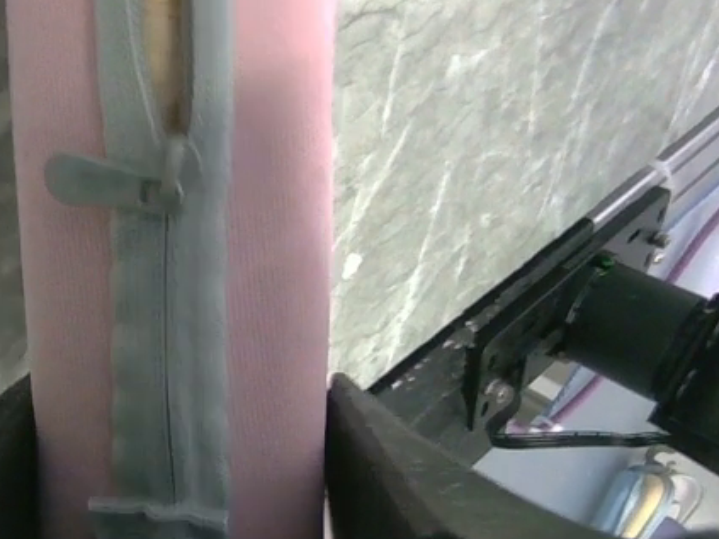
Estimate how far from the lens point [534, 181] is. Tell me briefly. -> The depth of point [534, 181] is 14.6 inches.
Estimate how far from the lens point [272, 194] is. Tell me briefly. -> The depth of point [272, 194] is 3.9 inches.
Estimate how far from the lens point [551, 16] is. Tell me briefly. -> The depth of point [551, 16] is 12.6 inches.
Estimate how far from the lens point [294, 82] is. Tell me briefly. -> The depth of point [294, 82] is 3.8 inches.
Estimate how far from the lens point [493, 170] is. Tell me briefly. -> The depth of point [493, 170] is 13.2 inches.
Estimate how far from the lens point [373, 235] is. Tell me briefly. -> The depth of point [373, 235] is 11.2 inches.
